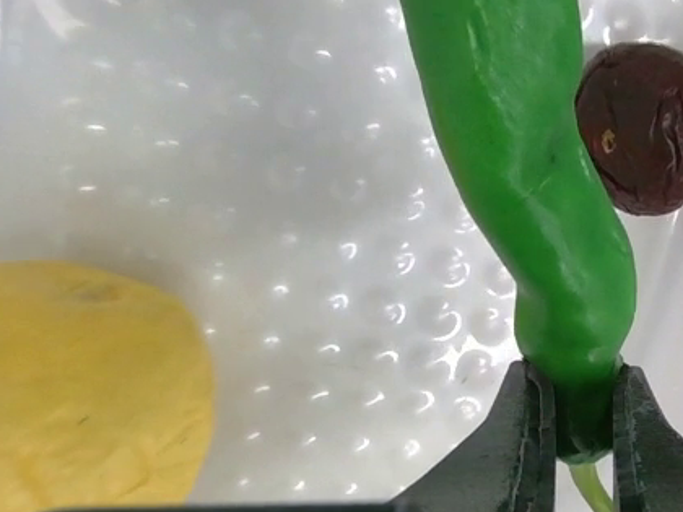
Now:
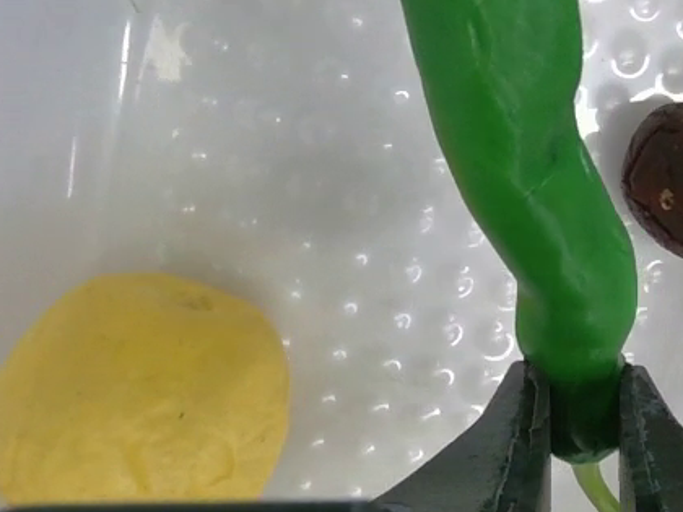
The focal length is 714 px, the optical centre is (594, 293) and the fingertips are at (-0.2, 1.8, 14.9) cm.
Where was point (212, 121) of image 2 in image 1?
[106, 87]
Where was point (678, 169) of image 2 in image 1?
[619, 106]
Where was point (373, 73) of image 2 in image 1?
[290, 31]
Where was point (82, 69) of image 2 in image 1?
out of view
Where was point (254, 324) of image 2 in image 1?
[169, 313]
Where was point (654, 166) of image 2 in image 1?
[593, 105]
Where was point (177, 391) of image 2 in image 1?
[78, 393]
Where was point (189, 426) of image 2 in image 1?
[93, 432]
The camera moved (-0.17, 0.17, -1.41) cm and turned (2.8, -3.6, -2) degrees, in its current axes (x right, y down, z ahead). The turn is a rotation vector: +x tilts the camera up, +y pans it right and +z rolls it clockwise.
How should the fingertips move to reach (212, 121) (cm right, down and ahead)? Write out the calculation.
In image 1: (106, 87)
Lens distortion: small
Corrected for the turn = (106, 87) rotated by (-2.8, 3.6, 2) degrees = (181, 116)
Parallax in x = 181 - 212 = -31 px
Pixels from centre = 181 - 594 = -413 px
Depth = (focal length · move right - pixels from centre · move ahead) / parallax = (714 · (-0.17) - (-413) · (-1.41)) / (-31) = (-121.38 - 582.33) / (-31) = -703.71 / (-31) = 22.7 cm
Right of the camera = (x - centre x) · depth / focal length = (212 - 594) · 22.7 / 714 = -12.1 cm
Down from the camera = (y - centre y) · depth / focal length = (121 - 293) · 22.7 / 714 = -5.5 cm
Offset = (right, down, depth) - fingertips = (-12.1, -5.5, 22.7) - (-0.2, 1.8, 14.9) = (-11.9, -7.3, 7.8) cm
Is that point where the fingertips would close? no
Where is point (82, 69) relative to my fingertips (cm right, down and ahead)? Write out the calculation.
In image 1: out of view, so can't triangulate
Depth ≈ 20.9 cm
Right of the camera = (x - centre x) · depth / focal length = (82 - 594) · 20.9 / 714 = -15.0 cm
Down from the camera = (y - centre y) · depth / focal length = (69 - 293) · 20.9 / 714 = -6.6 cm
Offset = (right, down, depth) - fingertips = (-15.0, -6.6, 20.9) - (-0.2, 1.8, 14.9) = (-14.8, -8.4, 6.0) cm
Is that point where the fingertips would close? no
